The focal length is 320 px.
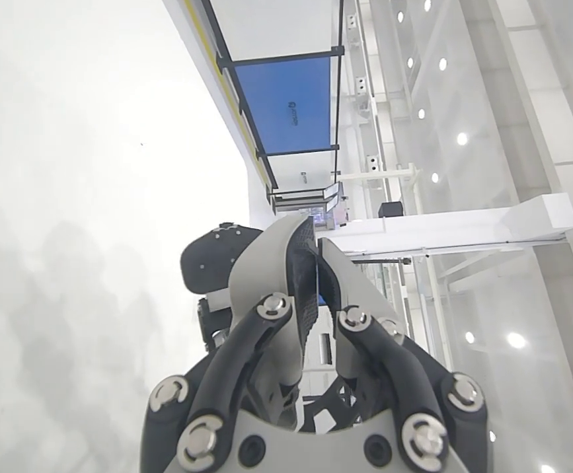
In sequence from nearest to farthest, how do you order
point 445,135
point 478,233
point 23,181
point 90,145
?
point 23,181 → point 90,145 → point 478,233 → point 445,135

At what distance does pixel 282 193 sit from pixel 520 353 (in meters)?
3.409

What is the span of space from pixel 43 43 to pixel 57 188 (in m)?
0.099

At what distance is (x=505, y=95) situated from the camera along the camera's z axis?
3.223m

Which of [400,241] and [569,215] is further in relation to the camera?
[400,241]

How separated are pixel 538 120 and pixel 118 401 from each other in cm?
359.2

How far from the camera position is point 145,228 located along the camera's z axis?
1.071ft

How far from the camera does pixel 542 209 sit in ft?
7.692

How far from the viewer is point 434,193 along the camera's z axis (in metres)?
4.542

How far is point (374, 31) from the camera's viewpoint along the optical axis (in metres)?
5.206

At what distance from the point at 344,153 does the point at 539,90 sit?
9.295 ft

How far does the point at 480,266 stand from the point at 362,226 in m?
1.713

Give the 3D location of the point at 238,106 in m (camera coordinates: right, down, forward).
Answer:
(-0.446, -1.218, 2.869)

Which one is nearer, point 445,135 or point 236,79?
point 236,79

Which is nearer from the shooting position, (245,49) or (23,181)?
(23,181)

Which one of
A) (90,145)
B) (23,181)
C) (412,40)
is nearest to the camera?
(23,181)

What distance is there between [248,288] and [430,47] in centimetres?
524.9

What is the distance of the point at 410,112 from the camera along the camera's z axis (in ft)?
16.022

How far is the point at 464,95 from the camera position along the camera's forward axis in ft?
12.286

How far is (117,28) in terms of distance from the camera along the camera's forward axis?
297 millimetres

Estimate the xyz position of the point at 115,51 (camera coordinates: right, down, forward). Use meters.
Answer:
(-0.159, -0.174, 0.295)

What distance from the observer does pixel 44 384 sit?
197mm

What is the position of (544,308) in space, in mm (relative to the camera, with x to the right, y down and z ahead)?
(2578, 719, 2753)
